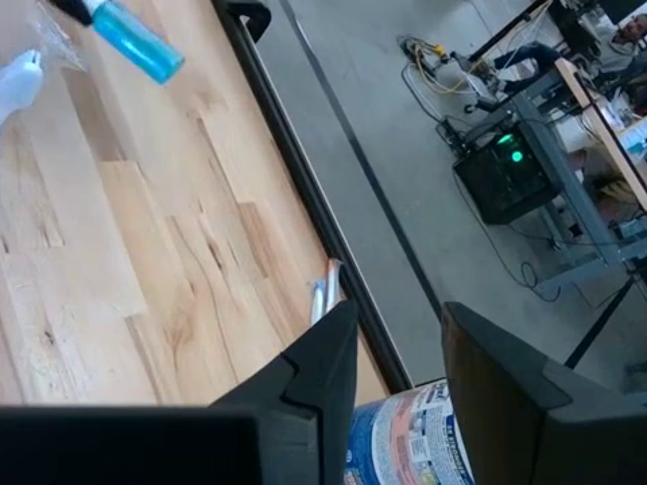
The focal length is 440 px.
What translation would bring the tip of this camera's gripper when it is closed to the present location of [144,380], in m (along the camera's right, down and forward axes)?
(-0.161, 0.091, 0.251)

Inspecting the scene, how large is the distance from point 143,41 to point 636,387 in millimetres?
4200

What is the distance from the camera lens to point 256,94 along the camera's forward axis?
1.951 ft

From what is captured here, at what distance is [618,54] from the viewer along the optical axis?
121.13 inches

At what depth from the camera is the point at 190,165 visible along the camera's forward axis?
0.48 meters

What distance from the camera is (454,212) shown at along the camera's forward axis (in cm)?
272.2

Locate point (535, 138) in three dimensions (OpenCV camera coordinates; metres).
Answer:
(1.348, -0.662, 2.666)

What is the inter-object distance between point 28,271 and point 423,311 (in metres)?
1.91

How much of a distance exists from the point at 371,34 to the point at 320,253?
117.57 inches

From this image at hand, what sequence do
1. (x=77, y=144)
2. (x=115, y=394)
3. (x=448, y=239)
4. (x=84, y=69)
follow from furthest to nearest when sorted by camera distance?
1. (x=448, y=239)
2. (x=84, y=69)
3. (x=77, y=144)
4. (x=115, y=394)

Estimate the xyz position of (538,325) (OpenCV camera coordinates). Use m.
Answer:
(1.416, 0.546, 2.760)

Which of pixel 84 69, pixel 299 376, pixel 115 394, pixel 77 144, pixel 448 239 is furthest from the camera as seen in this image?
pixel 448 239

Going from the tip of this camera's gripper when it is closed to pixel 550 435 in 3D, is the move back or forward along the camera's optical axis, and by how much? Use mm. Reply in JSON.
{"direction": "back", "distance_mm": 54}

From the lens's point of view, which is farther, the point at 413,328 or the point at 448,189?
the point at 448,189

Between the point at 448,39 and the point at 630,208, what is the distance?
7.216ft

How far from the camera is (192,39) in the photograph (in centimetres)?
57.0

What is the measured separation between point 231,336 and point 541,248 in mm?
3386

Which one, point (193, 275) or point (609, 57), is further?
point (609, 57)

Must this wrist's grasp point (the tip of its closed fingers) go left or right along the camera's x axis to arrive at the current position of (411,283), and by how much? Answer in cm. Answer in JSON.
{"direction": "right", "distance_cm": 42.0}

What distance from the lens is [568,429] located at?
5.1cm

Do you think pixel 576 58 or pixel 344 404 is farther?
pixel 576 58

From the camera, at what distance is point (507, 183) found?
9.181 ft

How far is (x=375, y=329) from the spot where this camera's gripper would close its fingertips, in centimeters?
42.6

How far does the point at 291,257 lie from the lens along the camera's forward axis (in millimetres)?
511

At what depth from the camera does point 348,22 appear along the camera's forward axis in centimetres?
295.6

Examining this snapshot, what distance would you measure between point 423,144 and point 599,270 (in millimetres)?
1443

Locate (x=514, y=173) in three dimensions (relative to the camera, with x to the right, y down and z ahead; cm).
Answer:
(124.8, -45.3, 276.0)
